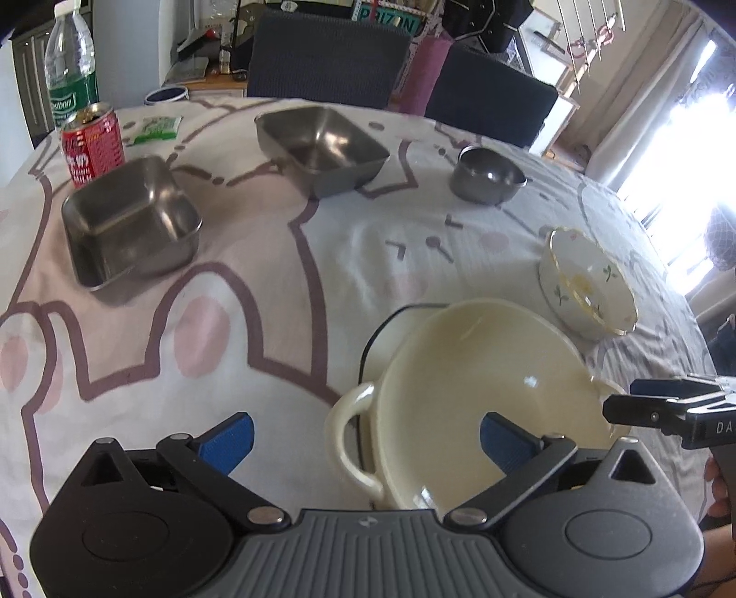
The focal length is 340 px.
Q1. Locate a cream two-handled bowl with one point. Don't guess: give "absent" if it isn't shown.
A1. (488, 382)

